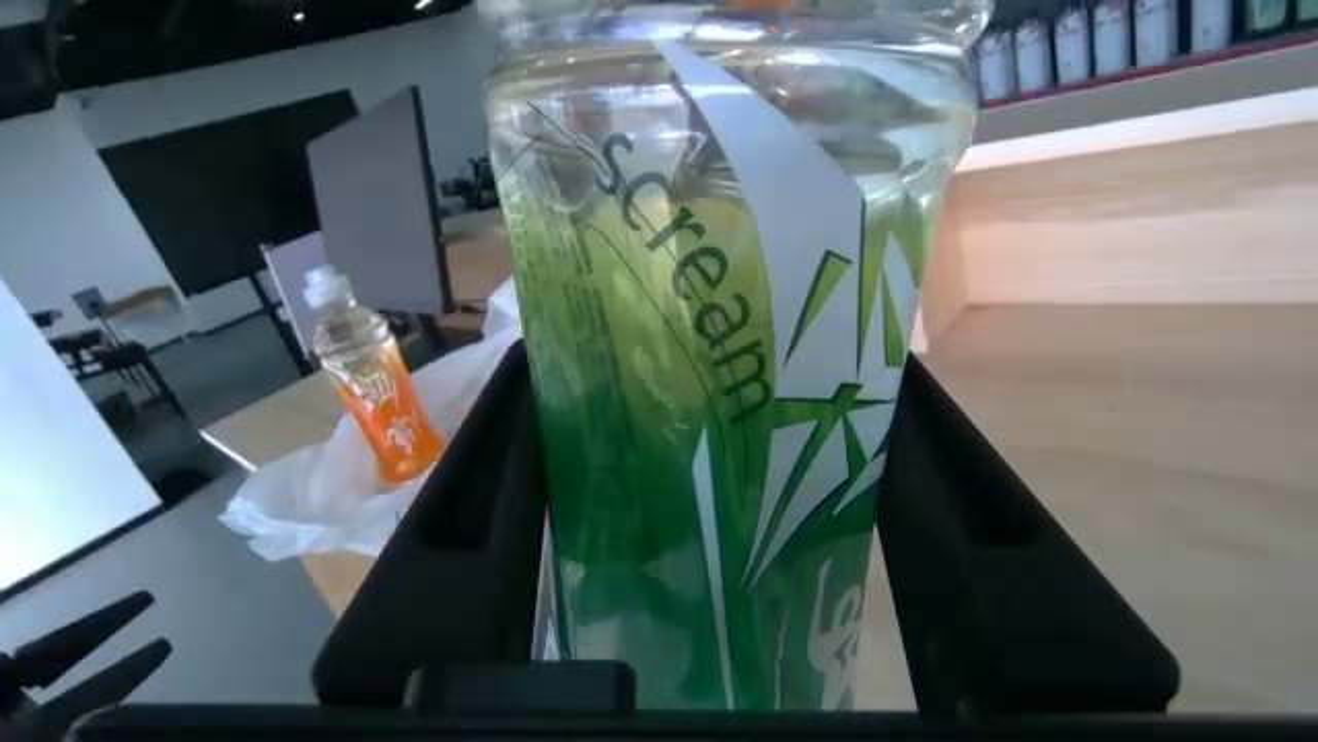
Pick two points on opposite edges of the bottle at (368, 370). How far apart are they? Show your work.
Actual size ≈ 6.2 cm
Opposite edges: (337, 387), (400, 355)
Size in the image = sqrt((400 - 337)^2 + (387 - 355)^2) = 71 px
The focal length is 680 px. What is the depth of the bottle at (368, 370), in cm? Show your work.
Distance = focal length * actual size / size in the image = 680 * 6.2 / 71 = 59.4 cm
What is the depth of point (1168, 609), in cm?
29.6
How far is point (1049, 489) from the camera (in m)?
0.382
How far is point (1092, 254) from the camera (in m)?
0.541
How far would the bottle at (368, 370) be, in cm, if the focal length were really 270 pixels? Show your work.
Distance = focal length * actual size / size in the image = 270 * 6.2 / 71 = 23.6 cm
